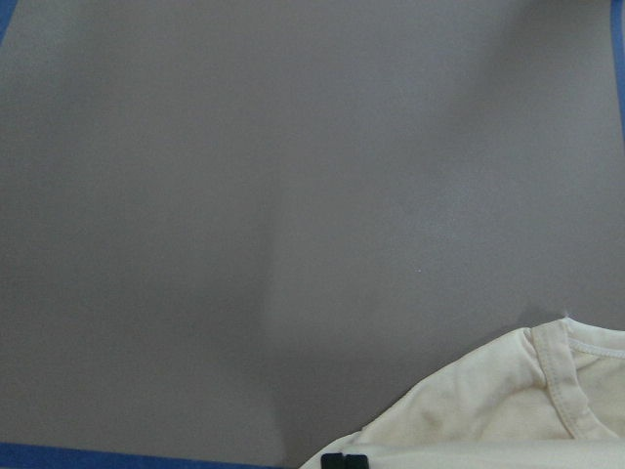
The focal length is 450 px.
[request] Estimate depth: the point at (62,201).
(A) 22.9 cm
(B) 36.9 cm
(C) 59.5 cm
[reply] A
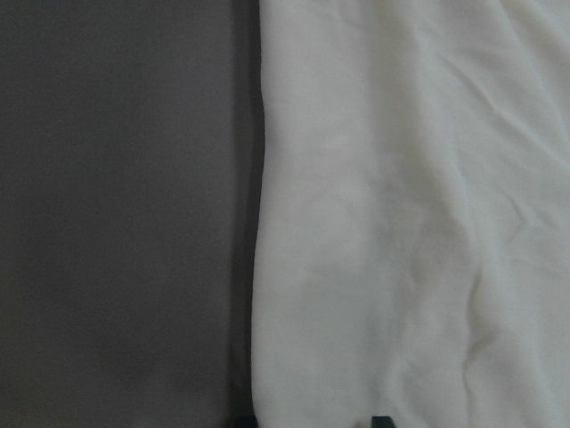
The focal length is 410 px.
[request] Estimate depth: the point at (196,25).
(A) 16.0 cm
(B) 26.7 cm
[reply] A
